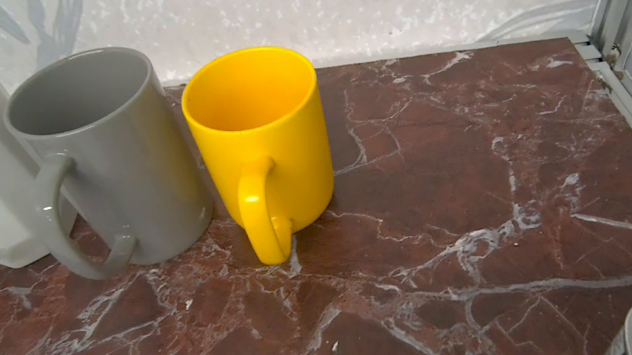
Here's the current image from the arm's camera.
Is the handle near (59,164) lost if only the right half of the frame is kept? Answer in JSON. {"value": "yes"}
If you index the photo as a matrix with rows counted from the top, does the yellow mug near (251,99) sit in an earlier row than the handle? Answer in JSON. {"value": "yes"}
With y growing downward, would a filter keeping objects whose y is greater than the y of the yellow mug near (251,99) keep the handle? Answer in JSON. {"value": "yes"}
Which direction would be a mistaken instruction for sliding from the yellow mug near (251,99) over to the handle in this image, left or right? Answer in JSON. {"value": "right"}
To crop this photo so the yellow mug near (251,99) stays in but the base-up grey mug near (116,129) is cut off, which side should I trim from, left or right? Answer in JSON. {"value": "left"}
